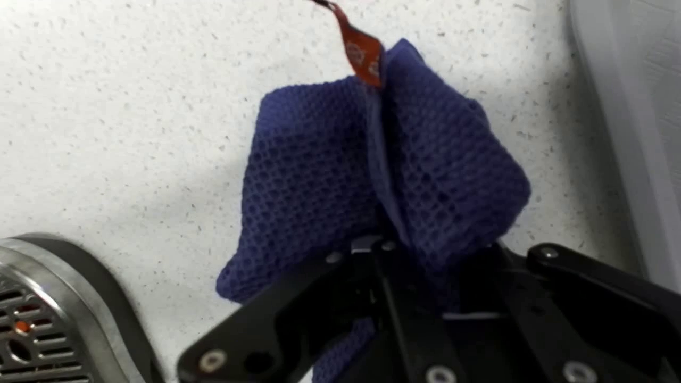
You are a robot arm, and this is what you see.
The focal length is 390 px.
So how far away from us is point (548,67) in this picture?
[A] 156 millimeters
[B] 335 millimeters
[A] 156 millimeters

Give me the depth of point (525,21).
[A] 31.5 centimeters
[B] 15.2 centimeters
[B] 15.2 centimeters

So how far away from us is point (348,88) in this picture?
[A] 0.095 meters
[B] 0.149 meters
[B] 0.149 meters

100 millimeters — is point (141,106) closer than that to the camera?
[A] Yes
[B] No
[B] No

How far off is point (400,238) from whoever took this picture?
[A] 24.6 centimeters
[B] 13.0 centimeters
[B] 13.0 centimeters

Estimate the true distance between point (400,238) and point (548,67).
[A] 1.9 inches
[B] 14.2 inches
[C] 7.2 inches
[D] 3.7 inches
[D] 3.7 inches

